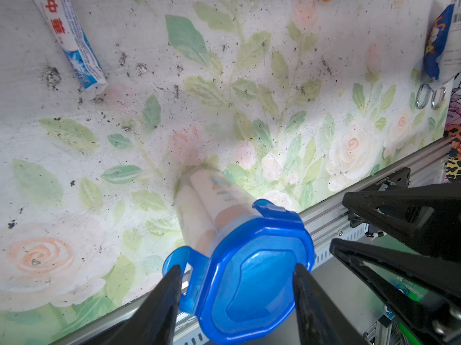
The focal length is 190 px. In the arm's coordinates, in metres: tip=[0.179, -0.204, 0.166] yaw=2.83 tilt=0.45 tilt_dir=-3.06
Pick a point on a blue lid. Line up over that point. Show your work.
Blue lid: pixel (238, 297)
Where the gripper would land: (230, 258)
Gap right in the image: about 0.005 m
Gap up in the image: about -0.028 m
Image right, in the arm's axes = (cos(yaw), sin(yaw)) = (cos(2.83), sin(2.83)) = (-0.952, 0.307)
Image up, in the arm's axes = (-sin(yaw), cos(yaw)) = (-0.307, -0.952)
Move = gap right * image right + gap up * image up = 0.005 * (-0.952, 0.307) + (-0.028) * (-0.307, -0.952) = (0.004, 0.028) m
Target = tip + move = (0.179, -0.204) + (0.004, 0.028) = (0.183, -0.176) m
Distance to move = sqrt(0.004^2 + 0.028^2) = 0.028 m
Lined up already (within 0.02 m)? 0.028 >= 0.02, so no
